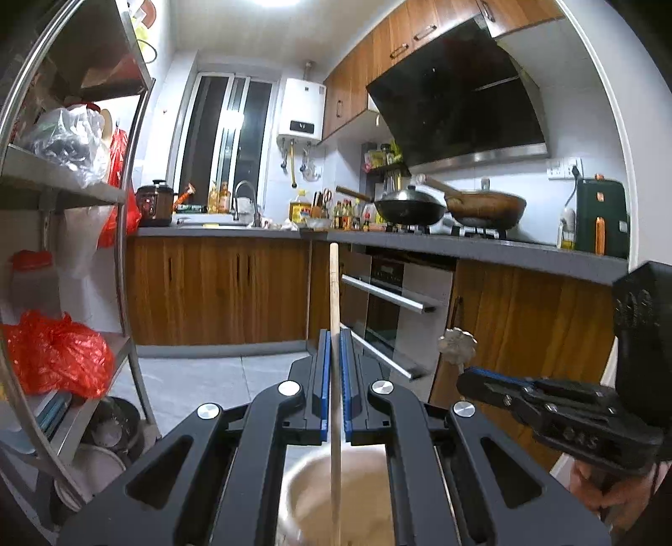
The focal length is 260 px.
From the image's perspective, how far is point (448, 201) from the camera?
2.743 feet

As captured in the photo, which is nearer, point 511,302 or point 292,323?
point 511,302

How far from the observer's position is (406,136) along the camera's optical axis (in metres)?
1.270

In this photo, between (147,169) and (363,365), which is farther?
(147,169)

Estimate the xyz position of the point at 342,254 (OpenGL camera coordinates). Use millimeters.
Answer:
(45, 92, -1171)

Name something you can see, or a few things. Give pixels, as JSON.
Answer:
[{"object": "chopstick", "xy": [334, 290]}, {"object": "jar", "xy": [367, 500]}]

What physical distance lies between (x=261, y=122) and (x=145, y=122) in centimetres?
102.7

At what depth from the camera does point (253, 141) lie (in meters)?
1.930

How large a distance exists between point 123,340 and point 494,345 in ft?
3.213

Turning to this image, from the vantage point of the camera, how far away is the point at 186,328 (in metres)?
1.324

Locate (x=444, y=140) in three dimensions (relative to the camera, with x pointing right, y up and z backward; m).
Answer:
(0.557, 0.675, -1.086)

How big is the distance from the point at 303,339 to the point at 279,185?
3.941ft

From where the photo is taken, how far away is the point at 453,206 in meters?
0.809

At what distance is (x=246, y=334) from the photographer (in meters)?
1.487

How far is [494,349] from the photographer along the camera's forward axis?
0.476m

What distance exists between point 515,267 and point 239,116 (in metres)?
2.276

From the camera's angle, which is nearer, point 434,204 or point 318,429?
point 318,429

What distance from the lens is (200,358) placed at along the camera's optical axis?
54.45 inches
